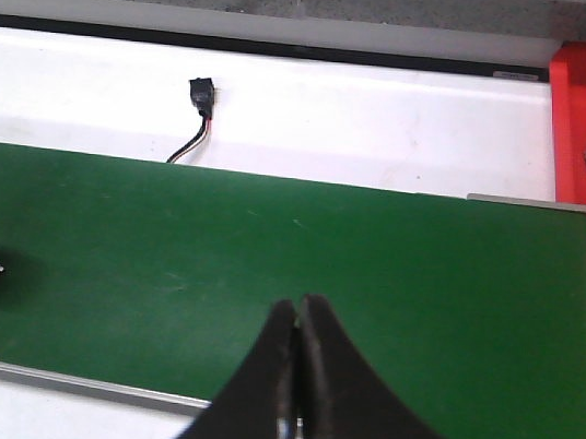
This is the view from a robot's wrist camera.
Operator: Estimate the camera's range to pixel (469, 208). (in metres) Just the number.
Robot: 0.34
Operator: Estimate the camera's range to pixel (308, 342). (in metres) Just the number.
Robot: 0.09
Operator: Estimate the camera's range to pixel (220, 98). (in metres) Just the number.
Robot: 0.49
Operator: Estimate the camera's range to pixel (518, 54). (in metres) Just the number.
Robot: 0.46
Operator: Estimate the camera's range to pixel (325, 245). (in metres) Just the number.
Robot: 0.34
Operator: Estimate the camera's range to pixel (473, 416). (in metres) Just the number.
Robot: 0.28
